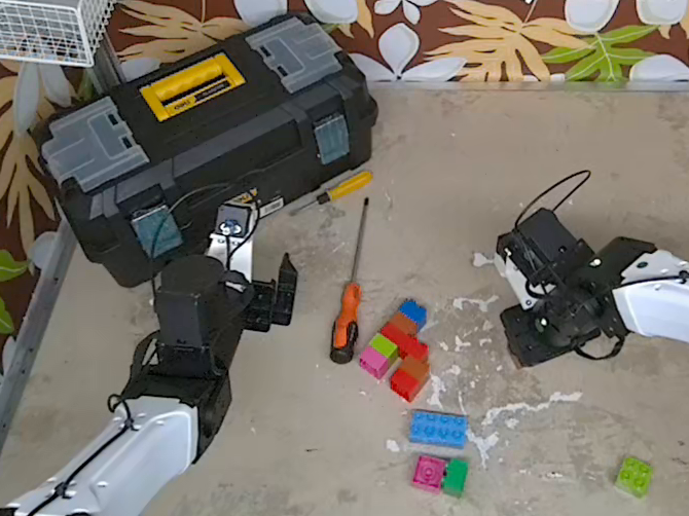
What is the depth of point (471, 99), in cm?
122.6
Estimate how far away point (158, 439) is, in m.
0.574
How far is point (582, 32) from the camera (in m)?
1.191
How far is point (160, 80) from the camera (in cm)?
99.3
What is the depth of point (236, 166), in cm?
94.0
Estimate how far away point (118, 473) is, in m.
0.516
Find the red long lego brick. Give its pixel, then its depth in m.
(407, 343), 0.923 m
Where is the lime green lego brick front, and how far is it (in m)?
(636, 477), 0.837 m
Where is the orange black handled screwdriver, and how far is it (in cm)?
(345, 334), 92.8 cm
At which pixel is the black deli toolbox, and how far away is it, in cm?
(166, 161), 90.3 cm
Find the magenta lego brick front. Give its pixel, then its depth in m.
(428, 474), 0.835 m
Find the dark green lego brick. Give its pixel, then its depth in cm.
(455, 476), 82.8 cm
